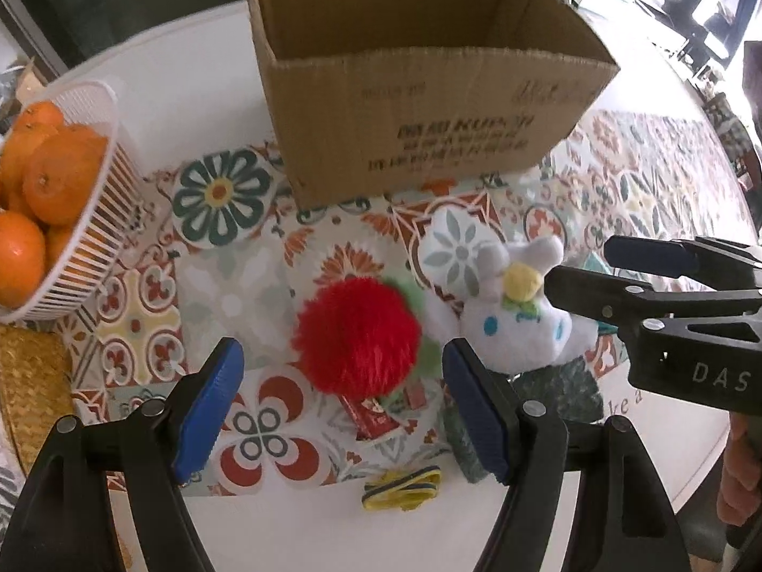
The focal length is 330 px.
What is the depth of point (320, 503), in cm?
19.9
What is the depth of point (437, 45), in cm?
27.5
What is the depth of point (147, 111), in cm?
30.2
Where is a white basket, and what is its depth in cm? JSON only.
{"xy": [80, 271], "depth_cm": 20.5}
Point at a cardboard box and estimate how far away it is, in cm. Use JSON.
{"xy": [407, 68], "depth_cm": 13.1}
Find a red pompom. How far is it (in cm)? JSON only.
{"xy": [357, 336], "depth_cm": 17.4}
